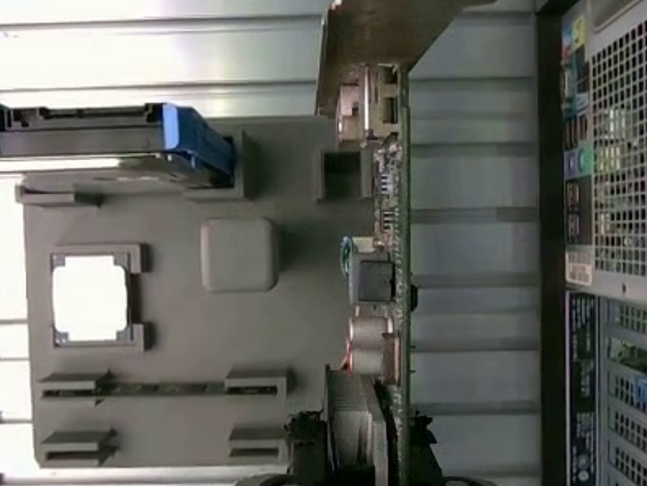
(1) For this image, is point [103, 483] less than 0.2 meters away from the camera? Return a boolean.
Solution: False
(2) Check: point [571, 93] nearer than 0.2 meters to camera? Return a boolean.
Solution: False
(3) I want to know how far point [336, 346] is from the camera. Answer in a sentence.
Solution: Point [336, 346] sits about 0.389 meters away.
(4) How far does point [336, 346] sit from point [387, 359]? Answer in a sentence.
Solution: It comes to 0.248 meters.
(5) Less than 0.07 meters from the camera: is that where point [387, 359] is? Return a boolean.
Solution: False
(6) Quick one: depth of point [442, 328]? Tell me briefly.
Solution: 0.392 meters from the camera.
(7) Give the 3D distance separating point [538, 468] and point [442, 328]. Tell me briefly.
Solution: Best guess: 0.105 meters.
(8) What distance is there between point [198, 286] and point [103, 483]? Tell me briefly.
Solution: 0.140 meters or so.
